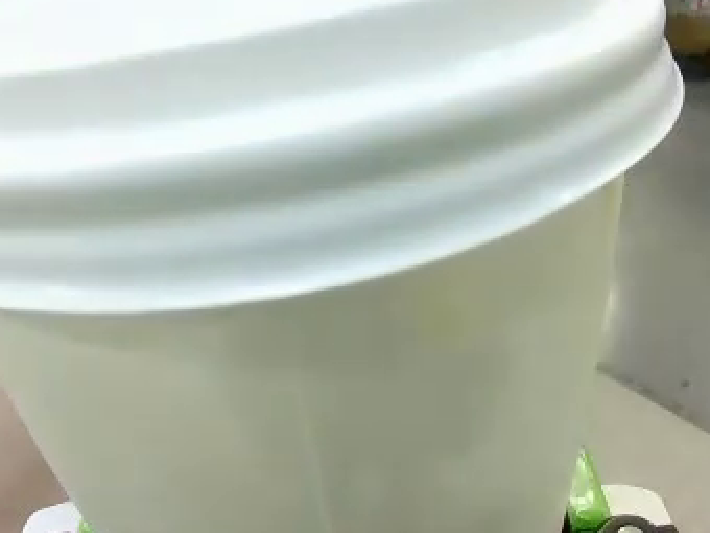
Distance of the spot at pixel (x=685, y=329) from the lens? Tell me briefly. I'd say 2.17 metres.
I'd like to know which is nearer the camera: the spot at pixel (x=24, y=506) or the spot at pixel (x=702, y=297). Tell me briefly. The spot at pixel (x=24, y=506) is nearer the lens.
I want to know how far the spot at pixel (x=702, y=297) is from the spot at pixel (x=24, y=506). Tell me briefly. Close to 2.18 metres.
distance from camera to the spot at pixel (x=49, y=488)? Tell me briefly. Around 0.67 metres.
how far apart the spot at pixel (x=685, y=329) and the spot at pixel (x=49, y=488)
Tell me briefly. Estimated: 1.98 metres.
